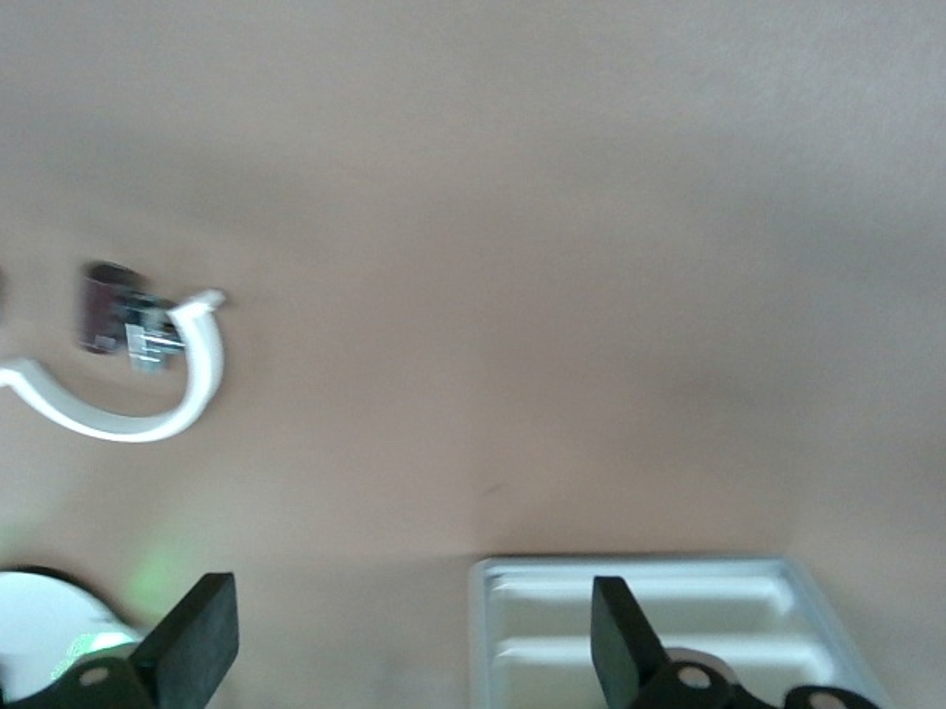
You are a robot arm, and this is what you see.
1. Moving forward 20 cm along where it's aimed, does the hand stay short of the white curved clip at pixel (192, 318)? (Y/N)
Y
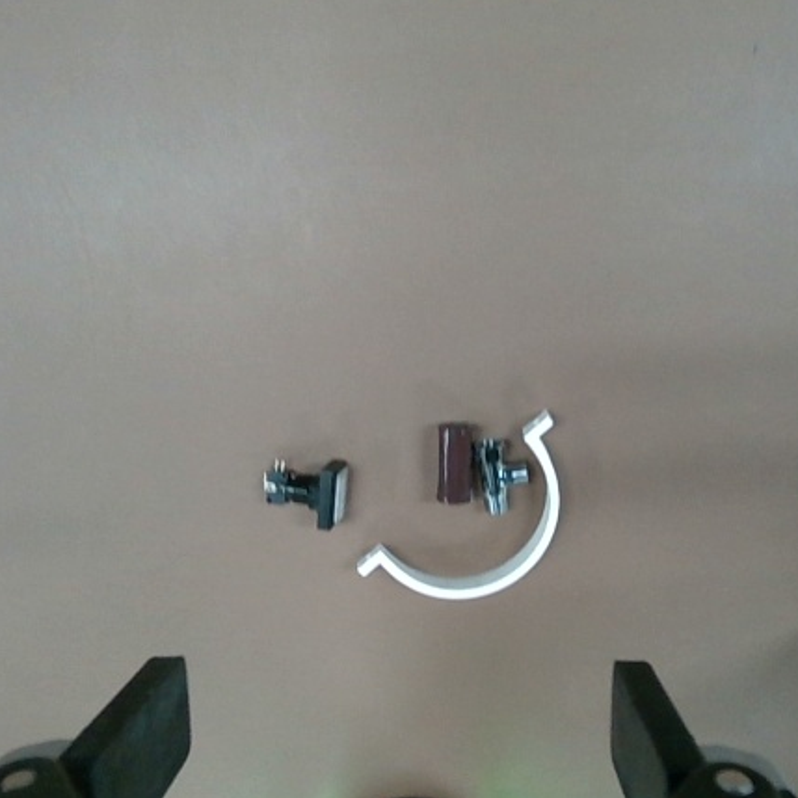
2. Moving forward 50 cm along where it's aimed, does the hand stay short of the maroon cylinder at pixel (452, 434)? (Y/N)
N
